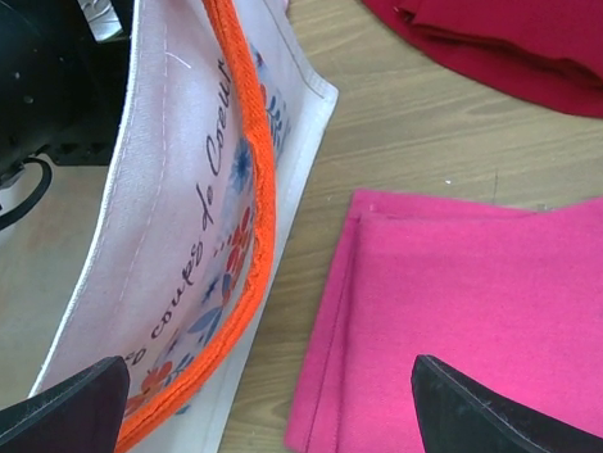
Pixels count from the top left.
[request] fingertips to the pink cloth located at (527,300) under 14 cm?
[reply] no
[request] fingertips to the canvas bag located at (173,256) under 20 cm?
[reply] yes
